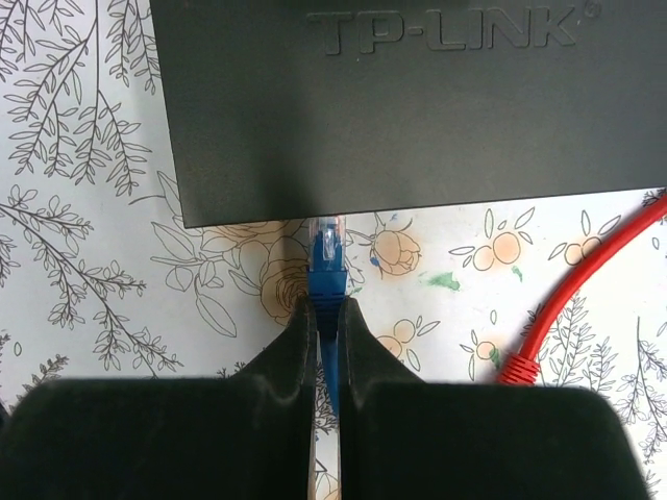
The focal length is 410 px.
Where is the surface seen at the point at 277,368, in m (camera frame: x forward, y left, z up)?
(0.083, 0.011, -0.023)

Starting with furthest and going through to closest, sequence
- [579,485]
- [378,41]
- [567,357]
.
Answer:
[567,357], [378,41], [579,485]

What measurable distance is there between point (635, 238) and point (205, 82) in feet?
0.558

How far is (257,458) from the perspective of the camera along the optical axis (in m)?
0.039

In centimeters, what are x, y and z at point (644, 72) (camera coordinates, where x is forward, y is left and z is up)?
(12.3, -9.4, 5.5)

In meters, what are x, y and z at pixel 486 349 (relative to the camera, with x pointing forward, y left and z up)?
(0.167, -0.062, -0.039)

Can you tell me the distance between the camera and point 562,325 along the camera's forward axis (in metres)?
0.169

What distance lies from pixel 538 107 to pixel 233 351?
0.432 feet

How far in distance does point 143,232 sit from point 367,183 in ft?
0.259

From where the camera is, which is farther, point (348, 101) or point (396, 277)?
point (396, 277)

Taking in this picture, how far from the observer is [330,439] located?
16.7 centimetres

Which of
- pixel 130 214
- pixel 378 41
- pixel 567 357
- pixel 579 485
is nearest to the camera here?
pixel 579 485

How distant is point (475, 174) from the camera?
12.4 cm

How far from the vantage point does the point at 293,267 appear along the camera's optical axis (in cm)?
14.9

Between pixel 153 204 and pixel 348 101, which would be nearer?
pixel 348 101

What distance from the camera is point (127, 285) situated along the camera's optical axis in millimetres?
144

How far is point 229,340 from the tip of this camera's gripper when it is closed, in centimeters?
4.0

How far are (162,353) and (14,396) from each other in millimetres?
55

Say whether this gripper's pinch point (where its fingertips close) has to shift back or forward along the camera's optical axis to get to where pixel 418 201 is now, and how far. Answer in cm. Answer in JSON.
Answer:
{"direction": "back", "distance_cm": 2.6}

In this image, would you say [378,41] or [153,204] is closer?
[378,41]

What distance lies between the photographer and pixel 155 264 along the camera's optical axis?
0.143 m

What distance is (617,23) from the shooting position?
0.119m

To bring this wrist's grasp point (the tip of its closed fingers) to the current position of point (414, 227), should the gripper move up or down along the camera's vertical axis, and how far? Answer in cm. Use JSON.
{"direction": "up", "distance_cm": 2.9}

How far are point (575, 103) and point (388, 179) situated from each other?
0.062 metres

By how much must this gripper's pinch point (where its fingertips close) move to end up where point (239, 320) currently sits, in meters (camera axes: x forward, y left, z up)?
(0.002, 0.034, -0.005)

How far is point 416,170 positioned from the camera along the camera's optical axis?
0.121m
